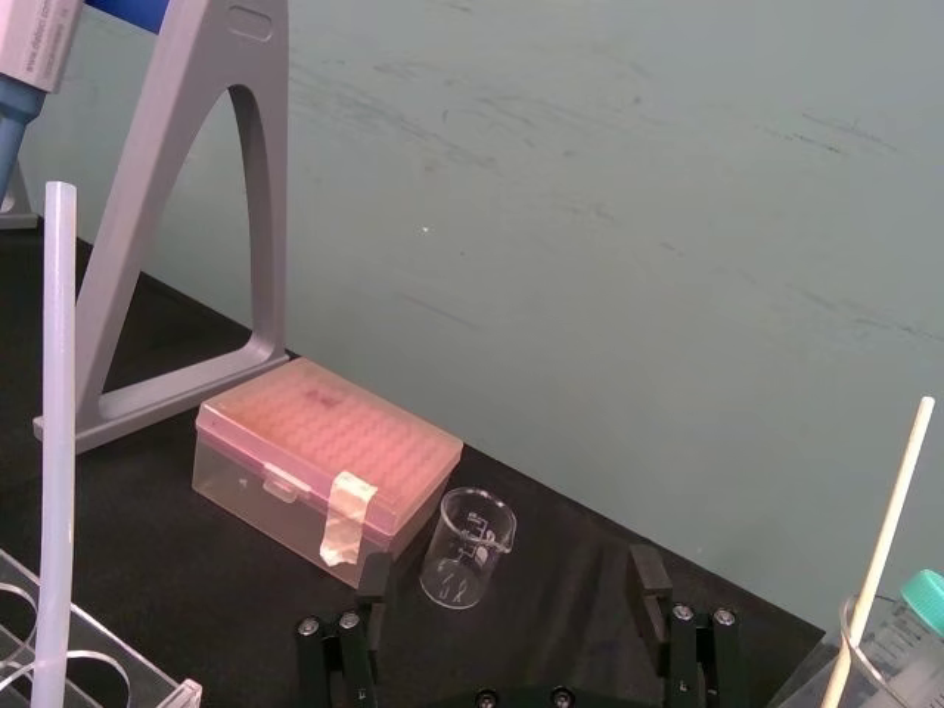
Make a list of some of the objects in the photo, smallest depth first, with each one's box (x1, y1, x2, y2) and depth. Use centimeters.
1. glass beaker: [771, 571, 944, 708], 22.5 cm
2. gray pipette stand: [77, 0, 288, 451], 26.0 cm
3. pink pipette tip box: [193, 358, 462, 587], 27.8 cm
4. glass beaker: [420, 487, 516, 609], 30.4 cm
5. gray pipette stand: [0, 162, 38, 230], 48.8 cm

